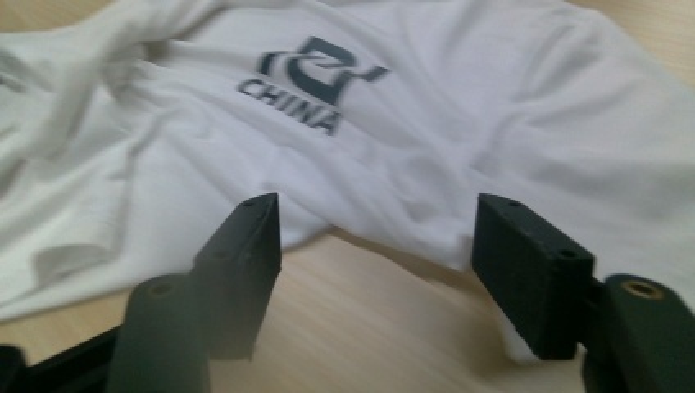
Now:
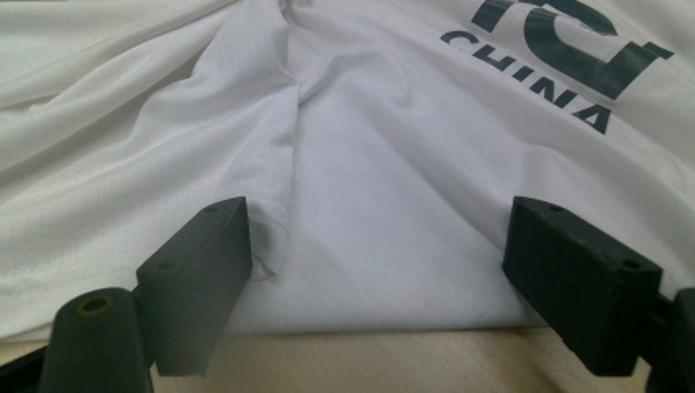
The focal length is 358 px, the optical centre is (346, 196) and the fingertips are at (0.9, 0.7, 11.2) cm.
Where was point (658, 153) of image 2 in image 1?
[361, 139]
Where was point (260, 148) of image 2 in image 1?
[99, 183]
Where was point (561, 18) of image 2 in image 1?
[305, 61]
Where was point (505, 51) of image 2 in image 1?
[283, 87]
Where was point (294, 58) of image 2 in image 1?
[130, 119]
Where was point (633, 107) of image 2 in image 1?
[348, 112]
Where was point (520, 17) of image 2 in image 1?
[281, 63]
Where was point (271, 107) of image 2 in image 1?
[110, 156]
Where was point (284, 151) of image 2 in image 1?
[117, 183]
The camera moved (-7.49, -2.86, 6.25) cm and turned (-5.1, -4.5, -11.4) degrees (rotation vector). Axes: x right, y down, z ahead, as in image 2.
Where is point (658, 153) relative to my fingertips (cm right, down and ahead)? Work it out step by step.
In image 1: (361, 139)
Lens distortion: small
With the camera's turn undone = (361, 139) rotated by (5.1, 4.5, 11.4) degrees = (404, 112)
Disparity in x = 404 − 658 = -254 px
Pixels from centre = 404 − 346 = 58 px
Depth = (focal length × move right − pixels from centre × move ahead) / disparity = (358 × (-7.49) − 58 × 6.25) / (-254) = (-2681.42 − 362.5) / (-254) = -3043.92 / (-254) = 12.0 cm
Right of the camera ≈ 10.6 cm
Down from the camera ≈ -1.5 cm
Offset = (right, down, depth) − fingertips = (10.6, -1.5, 12.0) − (0.9, 0.7, 11.2) = (9.7, -2.2, 0.8) cm
If I closed now, would that point be between the fingertips? no
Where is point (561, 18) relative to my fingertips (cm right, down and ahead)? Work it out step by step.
In image 1: (305, 61)
Lens distortion: small
With the camera's turn undone = (305, 61) rotated by (5.1, 4.5, 11.4) degrees = (364, 21)
Disparity in x = 364 − 561 = -197 px
Pixels from centre = 364 − 346 = 18 px
Depth = (focal length × move right − pixels from centre × move ahead) / disparity = (358 × (-7.49) − 18 × 6.25) / (-197) = (-2681.42 − 112.5) / (-197) = -2793.92 / (-197) = 14.2 cm
Right of the camera = (x − centre x) × depth / focal length = (561 − 346) × 14.2 / 358 = 8.5 cm
Down from the camera = (y − centre y) × depth / focal length = (18 − 196) × 14.2 / 358 = -7.1 cm
Offset = (right, down, depth) − fingertips = (8.5, -7.1, 14.2) − (0.9, 0.7, 11.2) = (7.6, -7.8, 3.0) cm
If I closed now, would that point be between the fingertips? no
